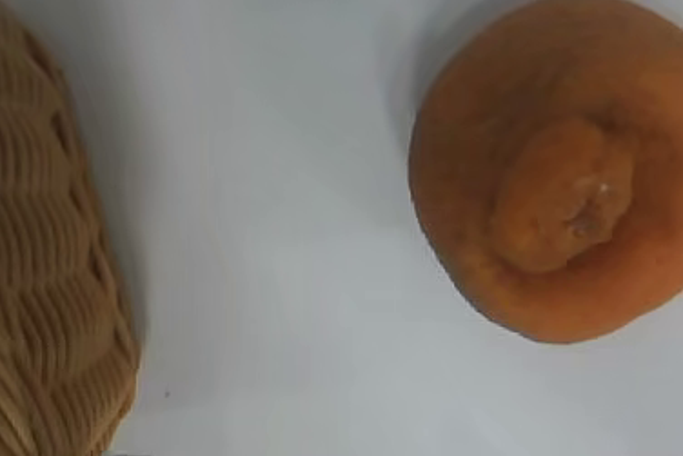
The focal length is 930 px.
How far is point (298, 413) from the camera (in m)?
0.287
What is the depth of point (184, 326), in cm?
28.7
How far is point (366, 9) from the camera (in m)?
0.257
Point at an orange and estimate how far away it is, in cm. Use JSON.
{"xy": [580, 166], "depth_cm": 19.3}
